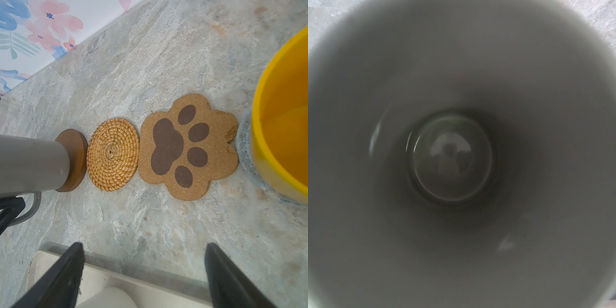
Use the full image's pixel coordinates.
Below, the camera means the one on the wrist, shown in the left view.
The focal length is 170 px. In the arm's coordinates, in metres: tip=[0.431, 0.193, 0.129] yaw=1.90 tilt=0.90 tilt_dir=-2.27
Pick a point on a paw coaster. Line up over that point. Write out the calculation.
Paw coaster: at (188, 146)
Going straight down, the gripper lands at: (198, 228)
Error right in the picture ≈ -0.002 m
Error up in the picture ≈ 0.084 m
Picture right, in the arm's axes = (cos(yaw), sin(yaw)) = (cos(1.90), sin(1.90)) = (-0.323, 0.946)
Picture up, in the arm's axes = (-sin(yaw), cos(yaw)) = (-0.946, -0.323)
Move = error right × picture right + error up × picture up = -0.002 × (-0.323, 0.946) + 0.084 × (-0.946, -0.323) = (-0.079, -0.029) m
Target = tip + move = (0.431, 0.193) + (-0.079, -0.029) = (0.352, 0.164) m
Distance to move = √((-0.079)² + (-0.029)²) = 0.084 m
Lined up already (within 0.02 m)? 0.084 ≥ 0.02, so no
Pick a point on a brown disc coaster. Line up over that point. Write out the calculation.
Brown disc coaster: at (75, 159)
Going straight down, the gripper lands at: (198, 228)
Error right in the picture ≈ -0.199 m
Error up in the picture ≈ 0.093 m
Picture right, in the arm's axes = (cos(yaw), sin(yaw)) = (cos(1.90), sin(1.90)) = (-0.323, 0.946)
Picture up, in the arm's axes = (-sin(yaw), cos(yaw)) = (-0.946, -0.323)
Move = error right × picture right + error up × picture up = -0.199 × (-0.323, 0.946) + 0.093 × (-0.946, -0.323) = (-0.024, -0.218) m
Target = tip + move = (0.431, 0.193) + (-0.024, -0.218) = (0.407, -0.025) m
Distance to move = √((-0.024)² + (-0.218)²) = 0.219 m
Lined up already (within 0.02 m)? 0.219 ≥ 0.02, so no
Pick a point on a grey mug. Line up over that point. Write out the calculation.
Grey mug: at (12, 162)
Going straight down, the gripper lands at: (198, 228)
Error right in the picture ≈ -0.193 m
Error up in the picture ≈ 0.071 m
Picture right, in the arm's axes = (cos(yaw), sin(yaw)) = (cos(1.90), sin(1.90)) = (-0.323, 0.946)
Picture up, in the arm's axes = (-sin(yaw), cos(yaw)) = (-0.946, -0.323)
Move = error right × picture right + error up × picture up = -0.193 × (-0.323, 0.946) + 0.071 × (-0.946, -0.323) = (-0.005, -0.206) m
Target = tip + move = (0.431, 0.193) + (-0.005, -0.206) = (0.426, -0.013) m
Distance to move = √((-0.005)² + (-0.206)²) = 0.206 m
Lined up already (within 0.02 m)? 0.206 ≥ 0.02, so no
